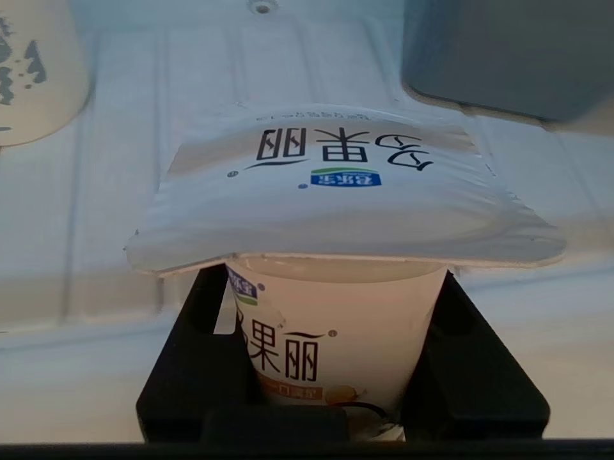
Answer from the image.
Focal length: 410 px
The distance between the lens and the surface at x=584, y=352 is 16.7 centimetres.
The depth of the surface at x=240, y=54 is 22.2 centimetres.
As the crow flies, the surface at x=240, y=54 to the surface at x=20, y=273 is 15.0 centimetres.
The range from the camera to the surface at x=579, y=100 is 20.0 centimetres.
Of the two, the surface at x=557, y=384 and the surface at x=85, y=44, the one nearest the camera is the surface at x=557, y=384.
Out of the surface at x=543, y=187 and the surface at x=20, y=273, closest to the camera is the surface at x=20, y=273.
